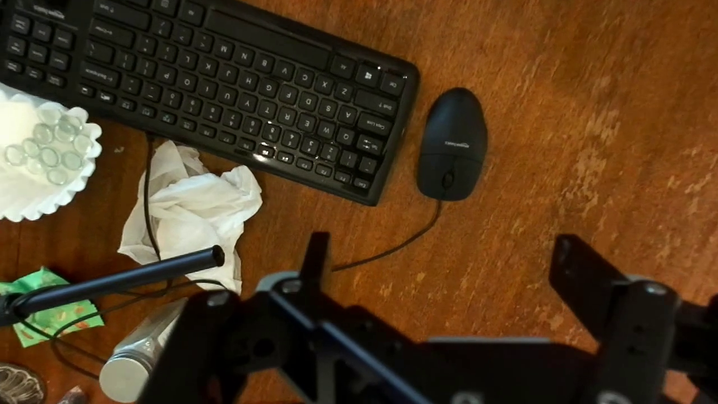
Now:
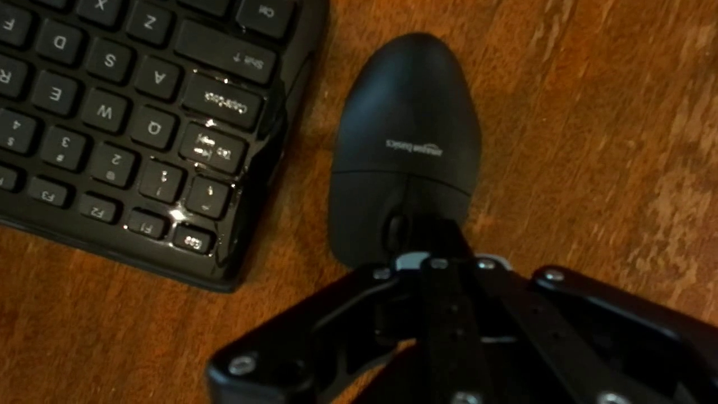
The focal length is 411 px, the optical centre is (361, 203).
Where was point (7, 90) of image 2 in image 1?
[288, 122]
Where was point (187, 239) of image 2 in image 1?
[359, 183]
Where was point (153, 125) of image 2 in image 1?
[345, 135]
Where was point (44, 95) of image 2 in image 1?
[301, 123]
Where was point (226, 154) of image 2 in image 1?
[375, 147]
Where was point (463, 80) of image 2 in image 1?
[480, 110]
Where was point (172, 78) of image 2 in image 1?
[353, 115]
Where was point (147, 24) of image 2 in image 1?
[343, 92]
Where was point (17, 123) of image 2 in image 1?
[292, 136]
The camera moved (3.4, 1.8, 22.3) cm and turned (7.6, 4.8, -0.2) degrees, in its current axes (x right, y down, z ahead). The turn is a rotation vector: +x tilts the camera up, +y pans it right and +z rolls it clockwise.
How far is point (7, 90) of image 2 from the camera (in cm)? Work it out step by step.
In image 1: (288, 122)
Lens distortion: small
Corrected for the turn = (288, 122) rotated by (-7.6, -4.8, 0.2) degrees = (254, 176)
Parallax in x = 254 - 7 = 247 px
Pixels from centre = 254 - 361 = -107 px
Depth = (focal length × move right - pixels from centre × move ahead) / parallax = (411 × 3.4 - (-107) × 22.3) / 247 = (1397.4 - (-2386.1)) / 247 = 3783.5 / 247 = 15.3 cm
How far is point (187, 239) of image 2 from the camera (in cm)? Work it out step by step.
In image 1: (359, 183)
Lens distortion: small
Corrected for the turn = (359, 183) rotated by (-7.6, -4.8, 0.2) degrees = (324, 238)
Parallax in x = 324 - 187 = 137 px
Pixels from centre = 324 - 361 = -37 px
Depth = (focal length × move right - pixels from centre × move ahead) / parallax = (411 × 3.4 - (-37) × 22.3) / 137 = (1397.4 - (-825.1)) / 137 = 2222.5 / 137 = 16.2 cm
